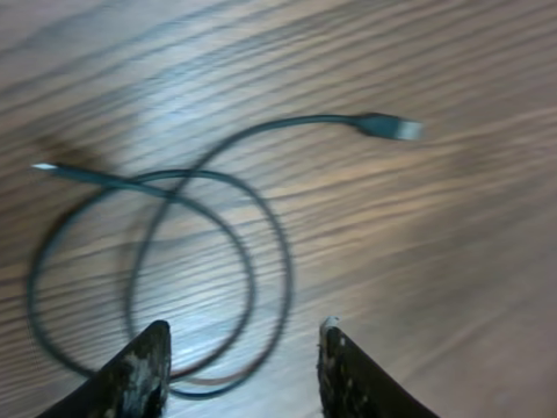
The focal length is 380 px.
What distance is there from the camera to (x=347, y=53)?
231 millimetres

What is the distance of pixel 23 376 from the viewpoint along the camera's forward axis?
196 millimetres

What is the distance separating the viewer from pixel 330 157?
24.1 centimetres

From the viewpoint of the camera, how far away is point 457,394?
1.120 ft

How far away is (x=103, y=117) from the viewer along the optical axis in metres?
0.19

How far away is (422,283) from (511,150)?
0.404ft

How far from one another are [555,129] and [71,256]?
0.36 metres

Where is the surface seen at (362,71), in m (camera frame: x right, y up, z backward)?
(0.052, 0.085, -0.238)

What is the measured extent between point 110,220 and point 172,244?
36 millimetres

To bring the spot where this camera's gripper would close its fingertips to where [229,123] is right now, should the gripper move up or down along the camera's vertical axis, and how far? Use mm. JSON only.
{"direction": "up", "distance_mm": 82}

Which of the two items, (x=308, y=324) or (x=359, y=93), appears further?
(x=308, y=324)

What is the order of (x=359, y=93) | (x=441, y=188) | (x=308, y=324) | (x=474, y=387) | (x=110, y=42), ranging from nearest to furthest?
(x=110, y=42)
(x=359, y=93)
(x=308, y=324)
(x=441, y=188)
(x=474, y=387)

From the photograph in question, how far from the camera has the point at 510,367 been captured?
14.23 inches

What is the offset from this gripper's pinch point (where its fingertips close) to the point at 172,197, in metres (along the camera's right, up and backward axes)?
(-0.052, 0.040, -0.113)

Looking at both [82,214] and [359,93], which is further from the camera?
[359,93]

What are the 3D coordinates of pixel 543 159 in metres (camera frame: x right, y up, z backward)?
(0.213, 0.040, -0.318)

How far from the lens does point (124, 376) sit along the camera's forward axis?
0.06 m

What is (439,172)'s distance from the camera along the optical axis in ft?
0.91

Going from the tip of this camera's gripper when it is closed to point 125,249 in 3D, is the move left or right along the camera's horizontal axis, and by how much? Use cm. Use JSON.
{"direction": "left", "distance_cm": 7.7}

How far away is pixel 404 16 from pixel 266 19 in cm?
9.3

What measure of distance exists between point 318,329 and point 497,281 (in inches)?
6.63

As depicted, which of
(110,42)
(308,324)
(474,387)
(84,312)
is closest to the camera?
(110,42)

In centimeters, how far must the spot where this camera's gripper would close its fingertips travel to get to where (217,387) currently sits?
17.5

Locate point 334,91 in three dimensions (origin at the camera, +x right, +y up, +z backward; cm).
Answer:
(3.4, 7.2, -23.3)

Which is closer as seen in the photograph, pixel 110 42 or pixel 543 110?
pixel 110 42

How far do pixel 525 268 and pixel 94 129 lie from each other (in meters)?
0.35

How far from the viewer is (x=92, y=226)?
0.19m
